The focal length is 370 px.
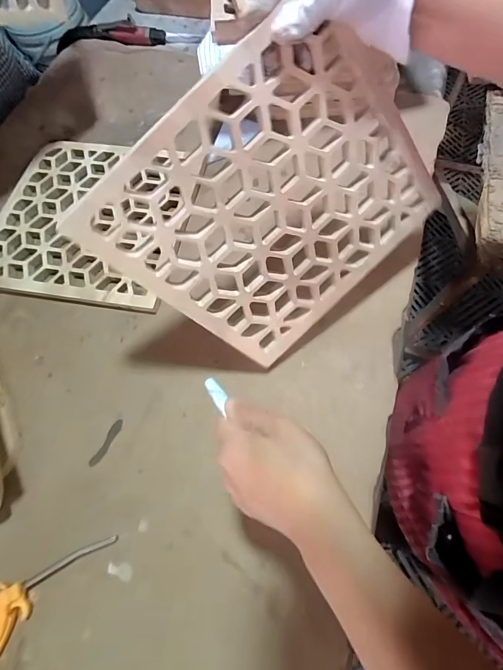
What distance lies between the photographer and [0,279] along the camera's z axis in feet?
1.904

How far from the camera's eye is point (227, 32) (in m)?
0.457

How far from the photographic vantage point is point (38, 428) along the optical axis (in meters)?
0.524

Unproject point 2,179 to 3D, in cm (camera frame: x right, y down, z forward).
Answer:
(-44.7, -29.7, 68.2)

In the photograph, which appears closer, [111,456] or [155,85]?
[111,456]

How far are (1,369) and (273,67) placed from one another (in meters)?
0.511

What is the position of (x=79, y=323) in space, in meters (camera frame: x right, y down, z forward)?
(-0.237, -0.031, 0.562)

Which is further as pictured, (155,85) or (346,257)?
(155,85)

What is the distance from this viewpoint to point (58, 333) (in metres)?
0.562

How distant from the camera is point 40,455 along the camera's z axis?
51.7 centimetres

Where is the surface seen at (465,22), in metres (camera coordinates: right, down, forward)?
(0.168, -0.248, 0.232)

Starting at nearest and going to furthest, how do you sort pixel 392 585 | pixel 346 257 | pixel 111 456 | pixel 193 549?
pixel 392 585 < pixel 346 257 < pixel 193 549 < pixel 111 456

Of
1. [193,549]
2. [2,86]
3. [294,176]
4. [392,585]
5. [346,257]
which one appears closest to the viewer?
[392,585]

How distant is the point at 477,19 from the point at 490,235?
365 millimetres

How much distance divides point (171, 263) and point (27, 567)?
1.202 ft

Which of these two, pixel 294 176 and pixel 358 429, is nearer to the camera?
pixel 294 176

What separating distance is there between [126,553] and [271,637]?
0.557 feet

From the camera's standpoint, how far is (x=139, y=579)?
0.466 metres

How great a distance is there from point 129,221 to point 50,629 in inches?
16.50

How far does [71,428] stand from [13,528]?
0.109 m

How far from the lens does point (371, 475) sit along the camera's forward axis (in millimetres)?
444

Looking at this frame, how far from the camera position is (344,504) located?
27.2cm

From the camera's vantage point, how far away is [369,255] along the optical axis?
0.424 metres
